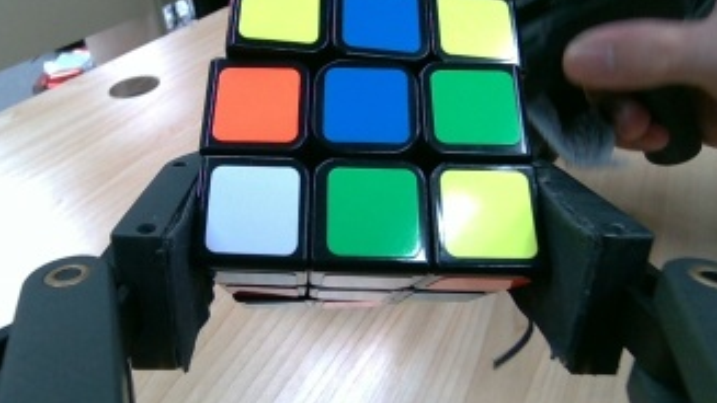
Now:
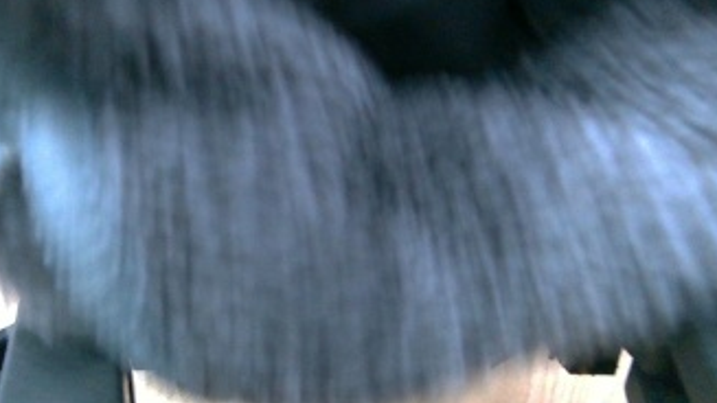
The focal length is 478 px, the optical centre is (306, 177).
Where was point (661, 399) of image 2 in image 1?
on the gripper
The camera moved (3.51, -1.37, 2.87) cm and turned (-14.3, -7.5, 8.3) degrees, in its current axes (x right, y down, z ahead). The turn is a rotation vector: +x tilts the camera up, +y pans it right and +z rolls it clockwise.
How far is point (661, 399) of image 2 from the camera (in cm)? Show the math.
In image 1: it moves with the camera, so can't triangulate
Depth ≈ 6.7 cm
